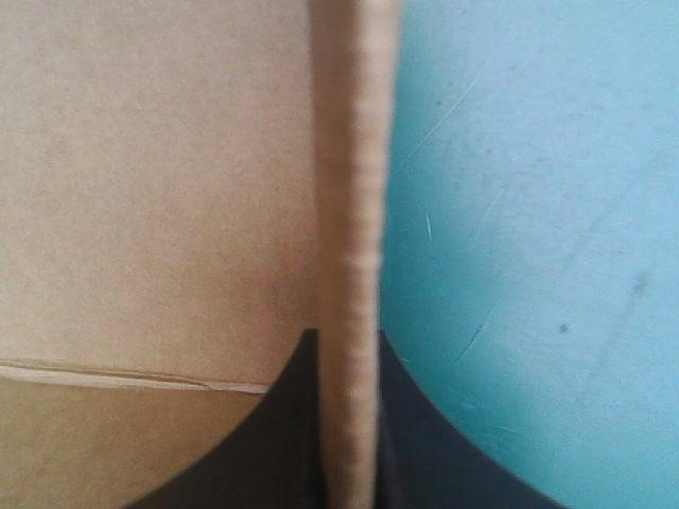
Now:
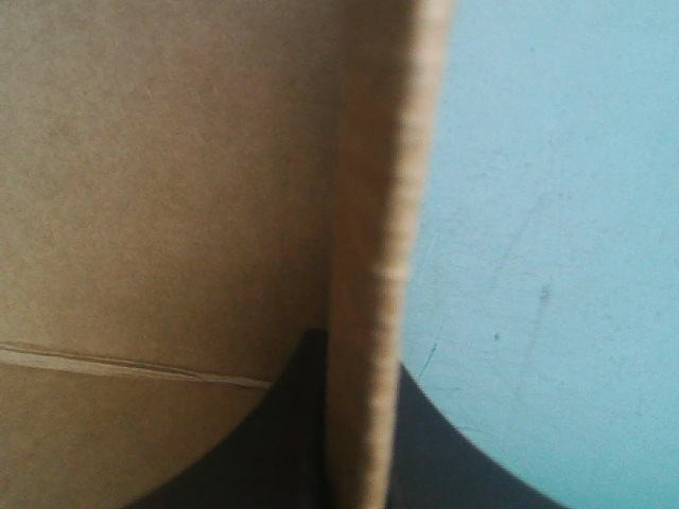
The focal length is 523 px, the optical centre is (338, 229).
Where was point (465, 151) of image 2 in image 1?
[553, 87]
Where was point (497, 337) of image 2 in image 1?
[563, 329]
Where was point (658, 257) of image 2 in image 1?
out of view
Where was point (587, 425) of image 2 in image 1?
[670, 452]
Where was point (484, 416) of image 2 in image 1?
[533, 418]
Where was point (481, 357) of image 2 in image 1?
[539, 350]
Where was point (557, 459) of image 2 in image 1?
[622, 485]
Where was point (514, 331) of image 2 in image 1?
[588, 324]
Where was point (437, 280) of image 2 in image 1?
[494, 250]
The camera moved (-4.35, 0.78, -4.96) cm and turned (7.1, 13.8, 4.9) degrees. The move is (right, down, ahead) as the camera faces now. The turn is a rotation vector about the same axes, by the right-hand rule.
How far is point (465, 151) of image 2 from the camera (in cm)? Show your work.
In image 1: (553, 87)
Lens distortion: small
Corrected for the turn = (553, 87) rotated by (-7.1, -13.8, -4.9) degrees = (404, 150)
Shift in x = 404 − 465 = -61 px
Pixels from centre = 404 − 338 = 66 px
Depth = (focal length × move right − pixels from centre × move ahead) ÷ shift = (523 × (-4.35) − 66 × (-4.96)) ÷ (-61) = (-2275.05 − (-327.36)) ÷ (-61) = -1947.69 ÷ (-61) = 31.9 cm
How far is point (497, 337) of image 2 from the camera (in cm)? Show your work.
In image 1: (563, 329)
Lens distortion: small
Corrected for the turn = (563, 329) rotated by (-7.1, -13.8, -4.9) degrees = (439, 375)
Shift in x = 439 − 497 = -58 px
Pixels from centre = 439 − 338 = 101 px
Depth = (focal length × move right − pixels from centre × move ahead) ÷ shift = (523 × (-4.35) − 101 × (-4.96)) ÷ (-58) = (-2275.05 − (-500.96)) ÷ (-58) = -1774.09 ÷ (-58) = 30.6 cm
